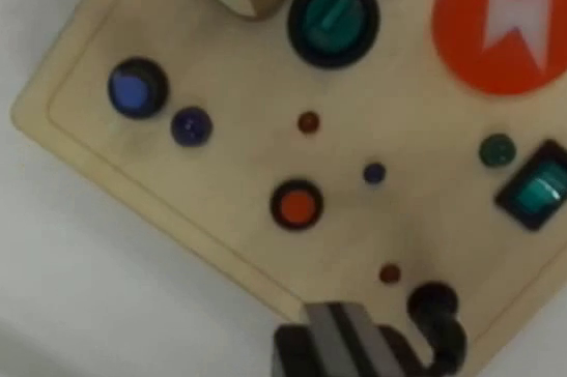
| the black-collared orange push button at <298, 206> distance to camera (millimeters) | 199 |
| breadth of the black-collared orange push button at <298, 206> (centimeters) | 1.4 |
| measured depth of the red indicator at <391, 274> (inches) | 8.2 |
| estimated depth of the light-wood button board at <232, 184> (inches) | 8.0 |
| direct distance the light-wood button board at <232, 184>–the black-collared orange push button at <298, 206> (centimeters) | 1.8 |
